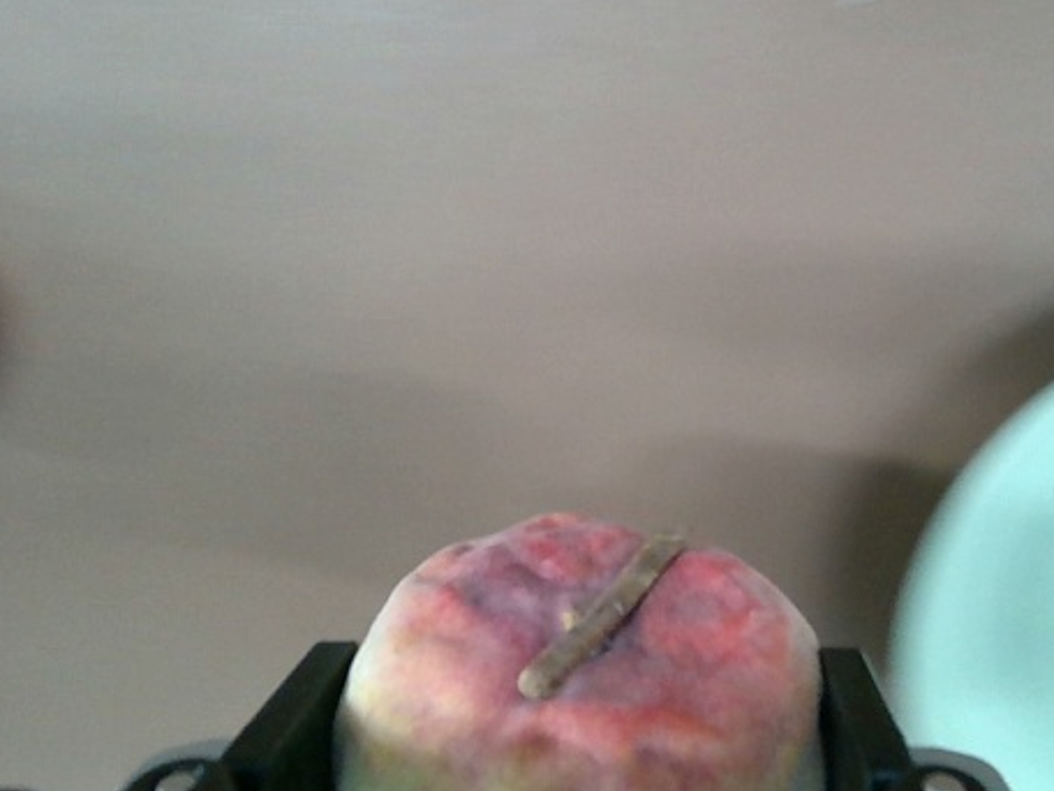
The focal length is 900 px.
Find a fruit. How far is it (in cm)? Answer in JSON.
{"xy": [662, 780], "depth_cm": 11.1}
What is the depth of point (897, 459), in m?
0.281
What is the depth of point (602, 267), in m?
0.278
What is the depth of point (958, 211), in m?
0.263
